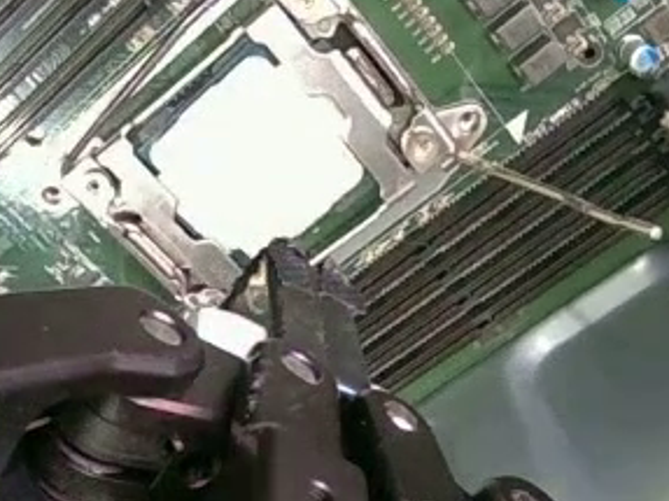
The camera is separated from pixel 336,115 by 23.3 cm.
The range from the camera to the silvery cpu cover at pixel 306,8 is 22.3 cm.
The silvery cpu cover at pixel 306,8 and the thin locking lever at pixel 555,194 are 8.1 cm apart.
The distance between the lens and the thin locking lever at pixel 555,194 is 25.0 cm.
